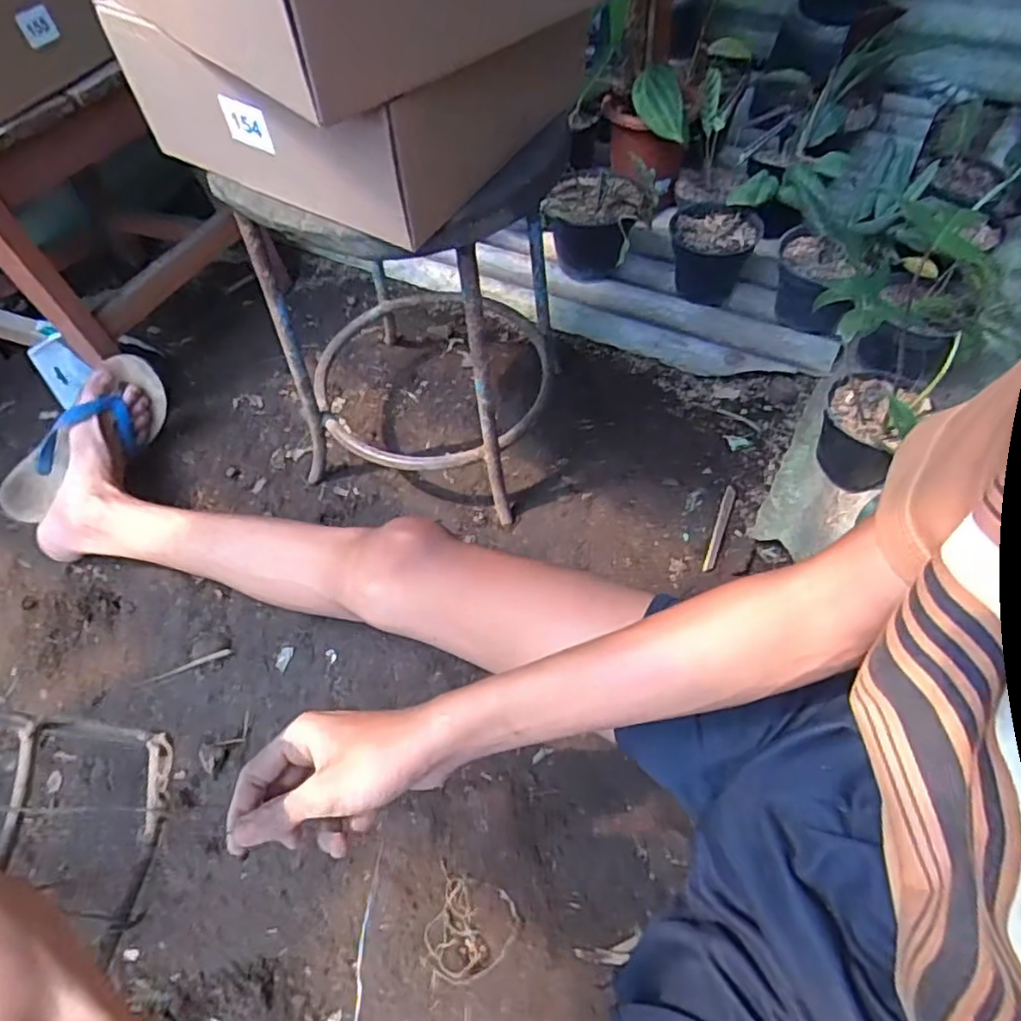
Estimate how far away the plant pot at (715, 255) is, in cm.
97.0
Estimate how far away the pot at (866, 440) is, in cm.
76.5
